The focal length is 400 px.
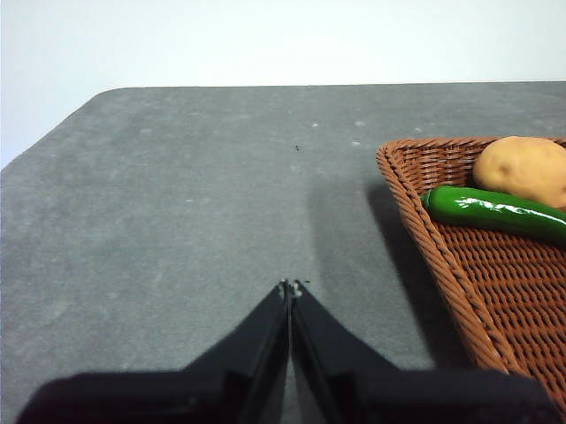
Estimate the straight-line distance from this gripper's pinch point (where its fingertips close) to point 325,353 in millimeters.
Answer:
49

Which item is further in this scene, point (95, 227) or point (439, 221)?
point (95, 227)

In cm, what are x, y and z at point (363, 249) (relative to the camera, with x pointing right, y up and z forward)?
(6.2, -3.1, 34.0)

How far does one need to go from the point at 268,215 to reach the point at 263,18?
46.1cm

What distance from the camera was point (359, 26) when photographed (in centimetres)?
70.9

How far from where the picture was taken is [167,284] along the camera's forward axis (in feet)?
1.00

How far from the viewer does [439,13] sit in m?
0.70

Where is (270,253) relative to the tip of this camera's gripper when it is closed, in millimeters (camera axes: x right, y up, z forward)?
(-16, -7, 204)

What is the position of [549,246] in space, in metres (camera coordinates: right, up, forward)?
(0.205, -0.026, 0.318)

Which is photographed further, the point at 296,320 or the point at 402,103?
the point at 402,103

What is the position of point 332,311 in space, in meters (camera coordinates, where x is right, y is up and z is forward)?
(0.030, -0.070, 0.282)

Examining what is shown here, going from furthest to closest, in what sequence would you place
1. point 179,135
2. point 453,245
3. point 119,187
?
point 179,135 > point 119,187 > point 453,245

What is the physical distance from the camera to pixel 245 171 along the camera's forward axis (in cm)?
46.1

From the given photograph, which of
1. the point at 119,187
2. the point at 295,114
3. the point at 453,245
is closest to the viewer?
the point at 453,245

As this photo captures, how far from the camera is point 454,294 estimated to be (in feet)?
0.69

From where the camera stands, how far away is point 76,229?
0.37m

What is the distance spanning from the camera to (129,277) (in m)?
0.31

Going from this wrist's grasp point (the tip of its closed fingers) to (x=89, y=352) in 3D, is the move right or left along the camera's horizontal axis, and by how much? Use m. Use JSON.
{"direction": "left", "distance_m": 0.126}

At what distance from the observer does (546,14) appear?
0.71 meters

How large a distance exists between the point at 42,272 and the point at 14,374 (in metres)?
0.10

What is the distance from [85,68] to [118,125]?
21.8cm

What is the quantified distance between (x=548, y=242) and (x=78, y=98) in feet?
2.51

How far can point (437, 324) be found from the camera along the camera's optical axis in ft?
0.89

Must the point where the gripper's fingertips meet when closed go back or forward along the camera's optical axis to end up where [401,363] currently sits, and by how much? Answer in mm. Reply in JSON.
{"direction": "forward", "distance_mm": 114}

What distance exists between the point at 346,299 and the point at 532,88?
0.65m

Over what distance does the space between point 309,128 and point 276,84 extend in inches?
8.99

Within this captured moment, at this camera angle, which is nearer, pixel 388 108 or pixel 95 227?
pixel 95 227
